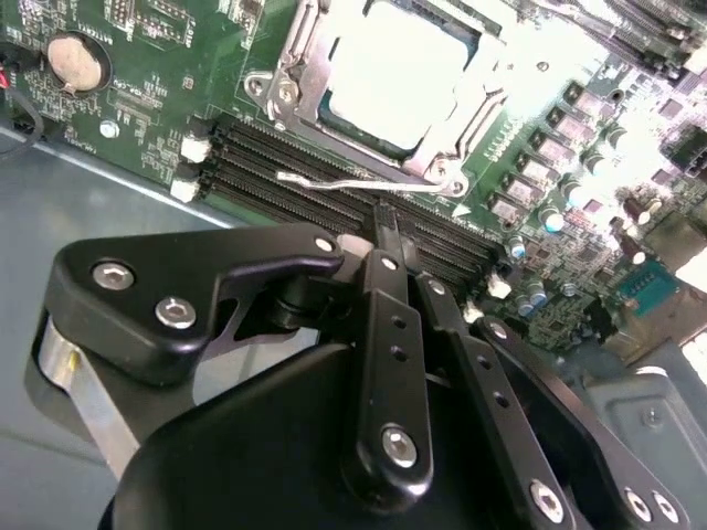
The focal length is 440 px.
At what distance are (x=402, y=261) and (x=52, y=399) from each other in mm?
87

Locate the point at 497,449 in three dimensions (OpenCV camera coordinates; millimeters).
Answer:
(24, 30, 70)

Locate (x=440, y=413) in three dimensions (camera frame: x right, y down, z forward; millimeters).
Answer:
(17, 29, 83)

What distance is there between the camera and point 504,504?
6.3 cm

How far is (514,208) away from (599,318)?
0.081 meters

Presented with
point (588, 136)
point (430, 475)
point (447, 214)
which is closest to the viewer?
point (430, 475)

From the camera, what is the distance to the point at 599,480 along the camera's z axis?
0.080 metres

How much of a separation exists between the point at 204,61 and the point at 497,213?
0.136 metres

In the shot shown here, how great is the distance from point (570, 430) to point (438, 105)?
0.398ft

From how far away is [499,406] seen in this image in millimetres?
81

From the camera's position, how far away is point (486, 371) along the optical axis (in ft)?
0.294

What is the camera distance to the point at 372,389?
0.070m

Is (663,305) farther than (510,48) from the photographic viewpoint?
Yes

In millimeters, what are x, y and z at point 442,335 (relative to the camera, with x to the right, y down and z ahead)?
(21, 17, 101)

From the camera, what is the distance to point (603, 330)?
21.3 cm

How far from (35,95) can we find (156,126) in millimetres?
51

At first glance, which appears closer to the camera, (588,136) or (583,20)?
(583,20)

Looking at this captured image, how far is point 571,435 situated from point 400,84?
0.127m

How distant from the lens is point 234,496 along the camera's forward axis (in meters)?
0.054

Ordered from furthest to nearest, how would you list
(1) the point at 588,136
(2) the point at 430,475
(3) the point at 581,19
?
(1) the point at 588,136, (3) the point at 581,19, (2) the point at 430,475

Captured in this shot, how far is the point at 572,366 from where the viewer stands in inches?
9.52

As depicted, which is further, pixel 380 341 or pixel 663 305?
pixel 663 305

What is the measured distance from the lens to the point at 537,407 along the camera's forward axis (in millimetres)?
99
